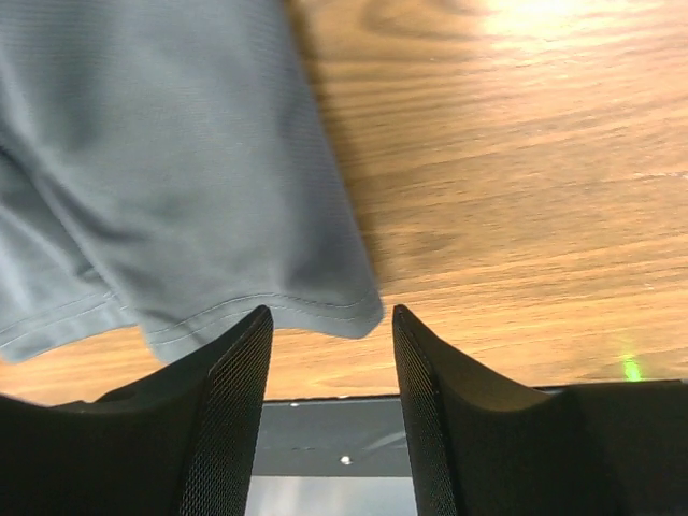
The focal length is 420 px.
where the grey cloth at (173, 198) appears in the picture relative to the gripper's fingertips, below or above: above
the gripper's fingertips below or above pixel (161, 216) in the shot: below
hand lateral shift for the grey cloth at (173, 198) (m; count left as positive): 0.050
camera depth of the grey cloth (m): 0.137
